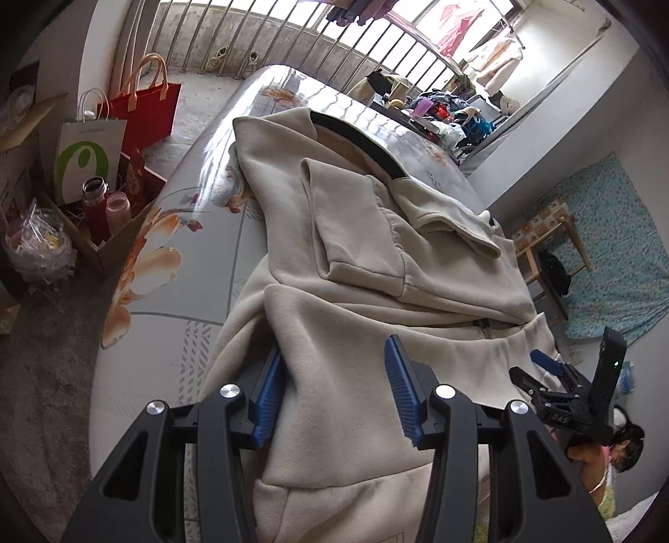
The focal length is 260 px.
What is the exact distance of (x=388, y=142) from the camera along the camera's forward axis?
0.424 meters

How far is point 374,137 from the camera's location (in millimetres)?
397

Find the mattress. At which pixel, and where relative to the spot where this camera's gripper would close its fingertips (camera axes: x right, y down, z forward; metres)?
(209, 259), offset (-0.069, -0.047, 0.001)

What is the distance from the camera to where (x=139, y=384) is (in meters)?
0.084

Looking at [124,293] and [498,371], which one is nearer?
[124,293]

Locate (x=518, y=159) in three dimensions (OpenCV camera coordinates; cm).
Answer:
(115.7, -76.8, 117.8)

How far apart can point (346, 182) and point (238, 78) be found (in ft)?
6.752

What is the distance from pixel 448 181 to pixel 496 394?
45.4 cm

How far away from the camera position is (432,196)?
263 mm

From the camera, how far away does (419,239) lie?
0.707 feet

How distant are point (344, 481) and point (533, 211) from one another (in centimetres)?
208.4

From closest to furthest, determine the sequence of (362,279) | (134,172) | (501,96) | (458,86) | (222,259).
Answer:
(222,259) → (362,279) → (134,172) → (501,96) → (458,86)

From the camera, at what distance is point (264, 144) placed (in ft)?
0.609

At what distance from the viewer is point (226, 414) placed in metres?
0.066

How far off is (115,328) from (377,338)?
0.145 m

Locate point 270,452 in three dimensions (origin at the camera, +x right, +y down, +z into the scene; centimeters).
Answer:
(-2.5, 6.8, 8.3)

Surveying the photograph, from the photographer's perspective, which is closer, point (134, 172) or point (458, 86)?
point (134, 172)

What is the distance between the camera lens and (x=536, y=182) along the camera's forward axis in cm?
123.9
